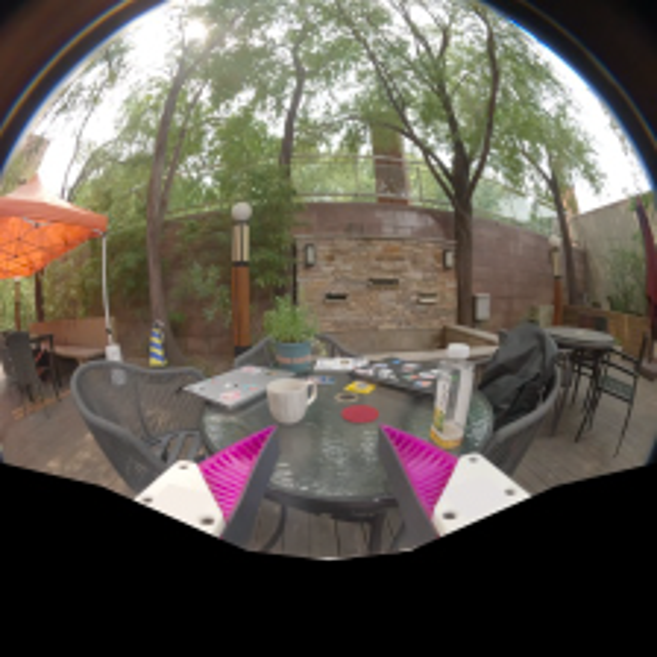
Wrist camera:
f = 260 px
The camera is separated from the cup seen at column 288, row 397 by 0.53 m.
The distance from the bench seen at column 338, row 441 to the spot at column 485, row 324 is 4.25 m.
The estimated distance from the spot at column 350, row 461 to the cup seen at column 288, row 397 is 0.20 m.
Measured from the camera, the spot at column 350, row 461 is 0.40 m away.
The range from the camera to the bench seen at column 338, row 441 is 0.47 m.
The spot at column 485, row 324 appears at a camera distance of 3.80 m.
